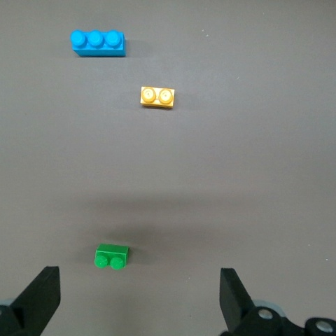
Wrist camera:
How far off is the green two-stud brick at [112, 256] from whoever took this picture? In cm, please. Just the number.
53.9
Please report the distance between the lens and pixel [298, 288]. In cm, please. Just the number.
60.5
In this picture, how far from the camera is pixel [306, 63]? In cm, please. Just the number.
54.5
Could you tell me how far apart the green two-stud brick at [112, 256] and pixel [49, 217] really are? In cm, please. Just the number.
16.0
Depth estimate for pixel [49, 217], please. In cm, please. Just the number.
56.6
